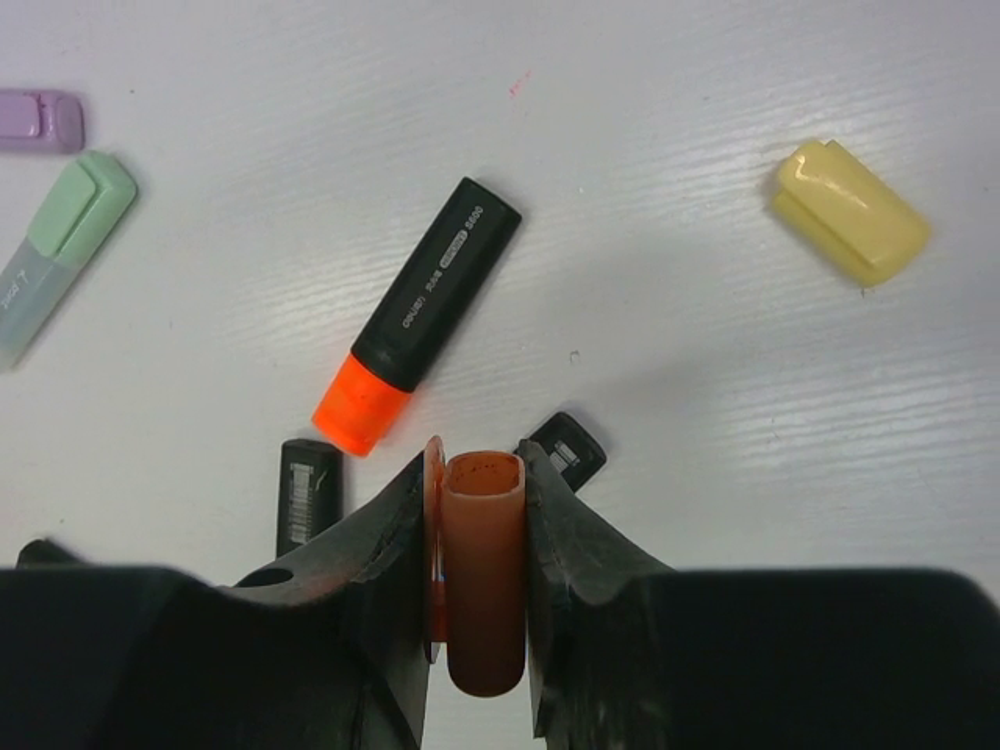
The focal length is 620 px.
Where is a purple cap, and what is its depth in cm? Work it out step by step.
Position in the image: (39, 121)
Edges: (42, 91), (42, 150)
Size in the image = 150 − 91 = 59 px
Physical size ≈ 2.2 cm
Depth = focal length × physical size ÷ size in the image = 620 × 2.2 ÷ 59 = 23.1 cm
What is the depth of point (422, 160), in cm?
21.2
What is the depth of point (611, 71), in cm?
19.3
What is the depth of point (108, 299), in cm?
25.4
